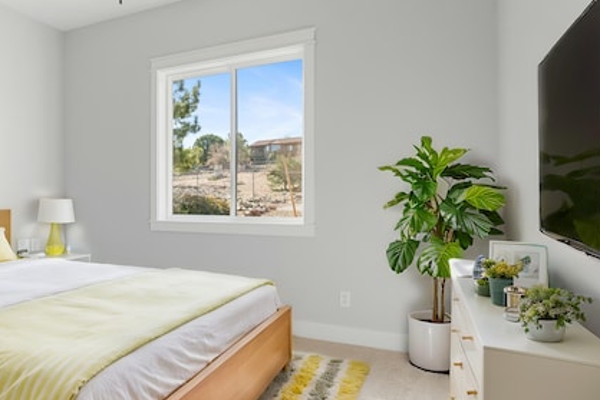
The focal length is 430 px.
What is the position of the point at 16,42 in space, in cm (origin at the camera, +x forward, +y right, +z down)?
(382, -275, -153)

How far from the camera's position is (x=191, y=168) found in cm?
409

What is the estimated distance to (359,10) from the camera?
3.40 meters

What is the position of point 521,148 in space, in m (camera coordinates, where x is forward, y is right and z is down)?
(2.47, 1.15, -0.27)

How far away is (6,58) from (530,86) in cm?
421

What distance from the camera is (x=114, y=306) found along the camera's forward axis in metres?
1.95

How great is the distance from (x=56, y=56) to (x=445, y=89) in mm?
3845

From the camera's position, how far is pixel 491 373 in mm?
1180

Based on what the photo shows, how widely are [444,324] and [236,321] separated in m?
1.48

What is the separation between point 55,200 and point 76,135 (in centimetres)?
79

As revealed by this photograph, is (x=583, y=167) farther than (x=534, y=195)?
No

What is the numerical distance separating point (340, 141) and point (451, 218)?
1.06 metres

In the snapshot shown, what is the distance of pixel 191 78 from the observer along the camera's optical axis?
4.08 meters

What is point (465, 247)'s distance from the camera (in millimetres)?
2851

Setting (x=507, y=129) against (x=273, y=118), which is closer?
(x=507, y=129)

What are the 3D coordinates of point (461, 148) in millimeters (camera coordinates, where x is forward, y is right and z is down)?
(3148, 1083, -353)

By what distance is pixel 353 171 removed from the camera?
134 inches

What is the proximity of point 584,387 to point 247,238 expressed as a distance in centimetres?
283

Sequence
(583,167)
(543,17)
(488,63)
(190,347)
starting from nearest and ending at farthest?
(583,167) < (190,347) < (543,17) < (488,63)

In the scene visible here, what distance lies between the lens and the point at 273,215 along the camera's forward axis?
378 centimetres

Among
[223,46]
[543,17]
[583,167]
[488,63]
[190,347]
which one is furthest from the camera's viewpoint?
[223,46]

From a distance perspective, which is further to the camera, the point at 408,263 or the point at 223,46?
the point at 223,46

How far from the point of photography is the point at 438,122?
3.24m
